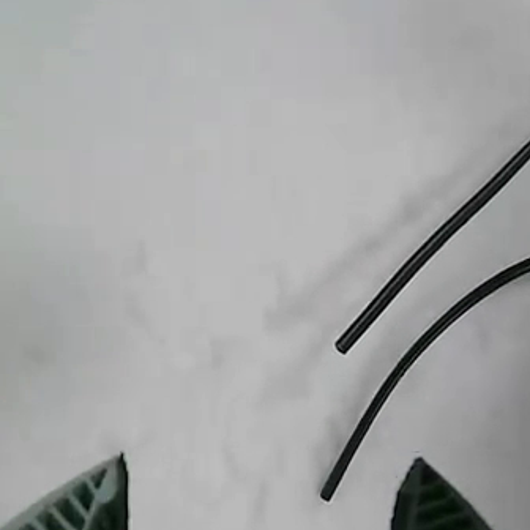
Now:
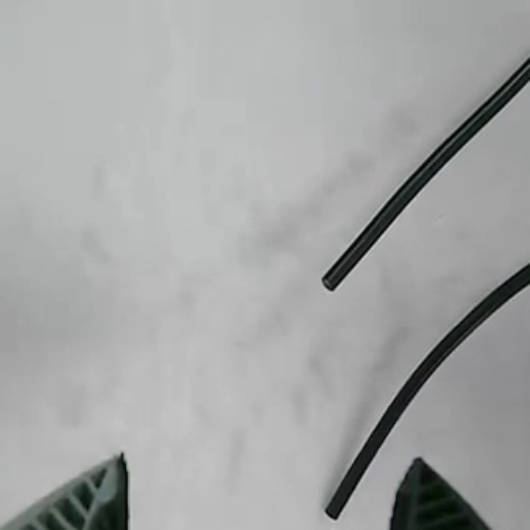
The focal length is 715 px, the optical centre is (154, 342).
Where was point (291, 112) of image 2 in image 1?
[308, 198]
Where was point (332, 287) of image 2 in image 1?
[344, 351]
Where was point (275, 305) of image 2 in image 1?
[295, 365]
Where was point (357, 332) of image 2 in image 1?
[368, 390]
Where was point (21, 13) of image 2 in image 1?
[75, 113]
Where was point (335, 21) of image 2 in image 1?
[346, 121]
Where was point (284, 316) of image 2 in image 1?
[303, 375]
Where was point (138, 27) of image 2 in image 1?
[175, 125]
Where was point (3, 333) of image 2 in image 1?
[54, 387]
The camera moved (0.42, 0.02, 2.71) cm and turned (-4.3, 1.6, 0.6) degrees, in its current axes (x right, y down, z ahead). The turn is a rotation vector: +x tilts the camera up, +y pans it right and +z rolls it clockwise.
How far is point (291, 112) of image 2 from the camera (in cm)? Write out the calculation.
In image 1: (308, 198)
Lens distortion: small
Without the rotation = (308, 198) rotated by (4.3, -1.6, -0.6) degrees = (288, 141)
Shift in y = 141 - 112 = 29 px
Pixels from centre = 141 - 342 = -201 px
Depth = (focal length * move down - pixels from centre * move ahead) / shift = (715 * 0.02 - (-201) * 2.71) / 29 = (14.3 - (-544.71)) / 29 = 559.01 / 29 = 19.3 cm
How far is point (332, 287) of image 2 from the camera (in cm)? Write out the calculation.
In image 1: (344, 351)
Lens distortion: small
Without the rotation = (344, 351) rotated by (4.3, -1.6, -0.6) degrees = (323, 296)
Shift in x = 323 - 332 = -9 px, too small to triangulate
Depth ≈ 19.9 cm
